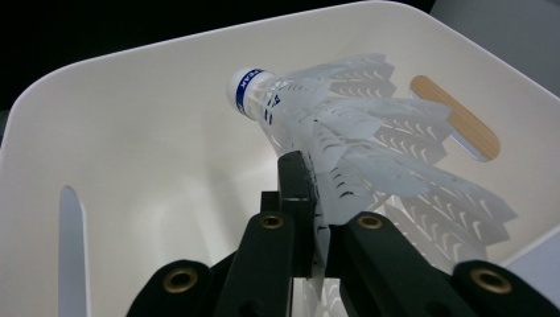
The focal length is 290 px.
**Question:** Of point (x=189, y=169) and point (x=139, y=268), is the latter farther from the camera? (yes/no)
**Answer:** No

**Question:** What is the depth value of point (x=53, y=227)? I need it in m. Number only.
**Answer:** 0.135

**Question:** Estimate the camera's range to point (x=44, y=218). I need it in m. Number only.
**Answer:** 0.131

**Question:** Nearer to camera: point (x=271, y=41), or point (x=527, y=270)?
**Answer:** point (x=271, y=41)

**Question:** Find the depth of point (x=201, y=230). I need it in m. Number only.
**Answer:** 0.252

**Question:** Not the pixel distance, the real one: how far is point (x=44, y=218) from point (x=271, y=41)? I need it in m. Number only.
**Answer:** 0.165

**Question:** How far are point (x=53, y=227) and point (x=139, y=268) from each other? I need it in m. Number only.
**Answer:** 0.097

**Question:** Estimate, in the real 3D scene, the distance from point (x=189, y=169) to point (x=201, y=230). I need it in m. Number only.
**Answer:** 0.055

